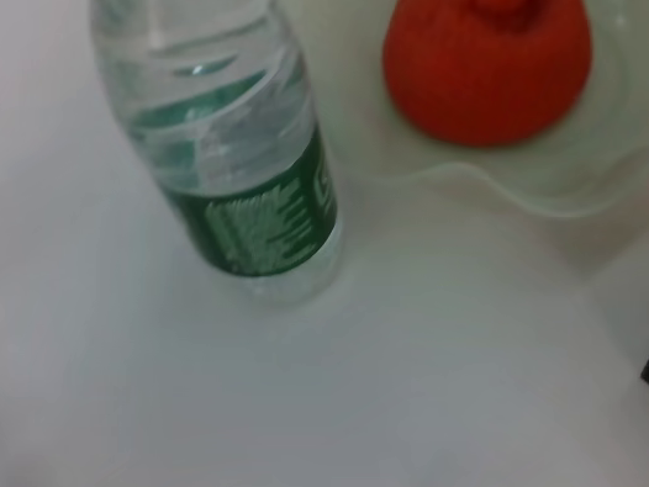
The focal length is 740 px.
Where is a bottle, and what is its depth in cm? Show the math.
Location: (252, 179)
Endpoints: (137, 154), (314, 112)
Size in the image = sqrt((314 - 137)^2 + (154 - 112)^2) = 182 px
Actual size: about 5.7 cm
Depth = focal length * actual size / size in the image = 740 * 5.7 / 182 = 23.2 cm
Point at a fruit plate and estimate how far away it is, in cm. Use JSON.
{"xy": [554, 196], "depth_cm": 31.0}
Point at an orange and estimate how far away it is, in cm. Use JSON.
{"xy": [484, 61], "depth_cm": 28.9}
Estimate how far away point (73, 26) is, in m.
0.403
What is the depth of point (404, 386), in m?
0.278
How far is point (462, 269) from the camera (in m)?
0.300
